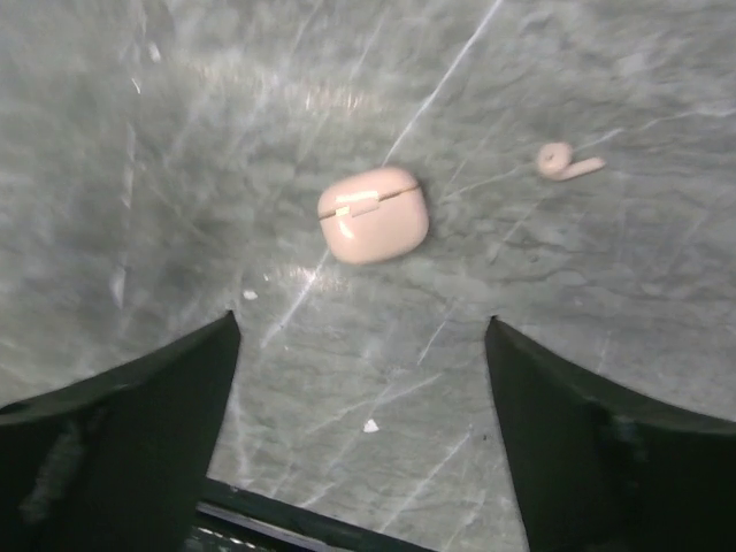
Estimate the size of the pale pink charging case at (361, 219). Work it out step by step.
Actual span ≈ 5.2 cm
Edge pixels: (324, 231), (424, 201)
Apparent span = sqrt((424 - 324)^2 + (231 - 201)^2) = 104 px
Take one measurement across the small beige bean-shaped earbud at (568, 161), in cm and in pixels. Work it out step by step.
Actual span ≈ 3.3 cm
Edge pixels: (537, 161), (604, 161)
Apparent span = 604 - 537 = 67 px
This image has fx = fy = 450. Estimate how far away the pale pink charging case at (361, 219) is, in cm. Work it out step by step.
Depth = focal length * actual span / apparent span = 450 * 5.2 / 104 = 22.5 cm
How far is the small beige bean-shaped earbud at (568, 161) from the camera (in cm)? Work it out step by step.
Depth = focal length * actual span / apparent span = 450 * 3.3 / 67 = 22.2 cm
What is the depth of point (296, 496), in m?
0.291
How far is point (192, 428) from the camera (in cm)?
11.3
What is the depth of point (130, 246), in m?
0.273
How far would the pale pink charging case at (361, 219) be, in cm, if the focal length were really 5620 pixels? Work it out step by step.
Depth = focal length * actual span / apparent span = 5620 * 5.2 / 104 = 281.0 cm
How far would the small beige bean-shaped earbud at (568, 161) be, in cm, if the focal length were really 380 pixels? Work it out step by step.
Depth = focal length * actual span / apparent span = 380 * 3.3 / 67 = 18.7 cm
